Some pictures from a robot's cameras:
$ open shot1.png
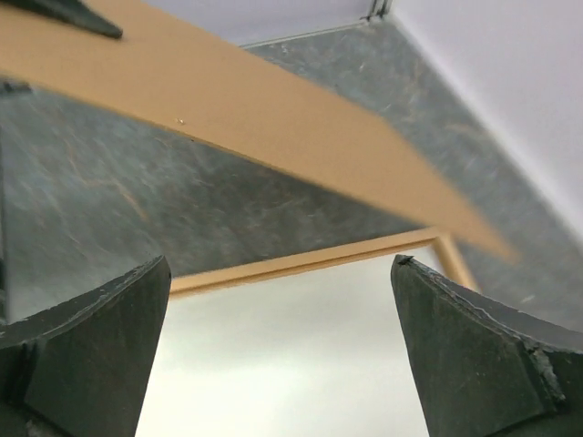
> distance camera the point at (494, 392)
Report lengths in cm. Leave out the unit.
7.8
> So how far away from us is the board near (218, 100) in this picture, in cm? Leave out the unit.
27.9
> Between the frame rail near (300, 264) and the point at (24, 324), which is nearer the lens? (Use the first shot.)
point at (24, 324)
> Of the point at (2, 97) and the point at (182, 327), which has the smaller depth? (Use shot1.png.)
point at (182, 327)
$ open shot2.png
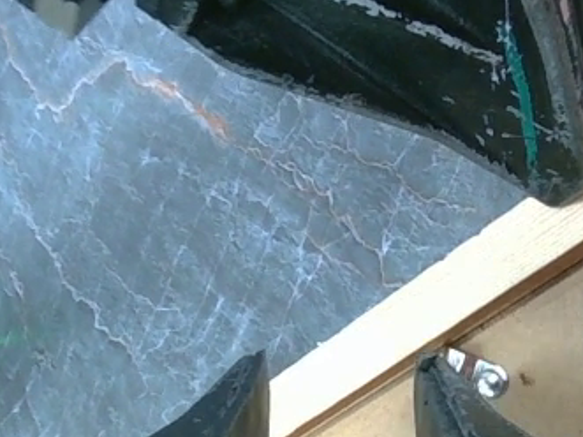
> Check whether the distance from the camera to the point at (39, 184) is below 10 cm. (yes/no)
no
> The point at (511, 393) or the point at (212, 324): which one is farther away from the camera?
point at (212, 324)
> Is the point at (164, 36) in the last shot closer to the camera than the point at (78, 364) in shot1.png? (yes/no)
no
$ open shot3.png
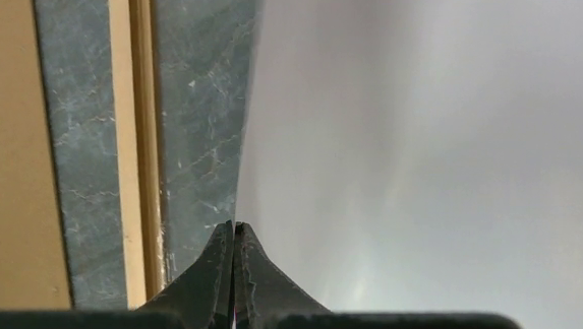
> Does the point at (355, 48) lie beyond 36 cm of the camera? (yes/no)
no
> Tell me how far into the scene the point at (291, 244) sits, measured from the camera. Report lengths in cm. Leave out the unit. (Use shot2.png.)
22.3
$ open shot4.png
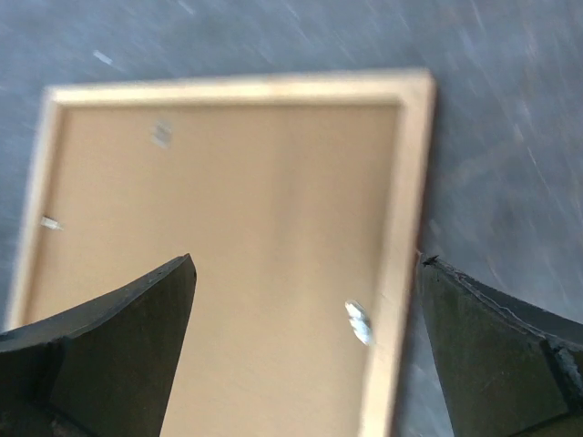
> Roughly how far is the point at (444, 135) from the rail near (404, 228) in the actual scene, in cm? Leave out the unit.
5.9
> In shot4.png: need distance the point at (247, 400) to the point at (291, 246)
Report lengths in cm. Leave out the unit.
10.8
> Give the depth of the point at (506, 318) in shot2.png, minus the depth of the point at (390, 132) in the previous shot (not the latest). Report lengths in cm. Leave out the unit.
-5.8
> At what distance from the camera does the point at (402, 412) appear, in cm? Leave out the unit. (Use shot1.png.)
40.6
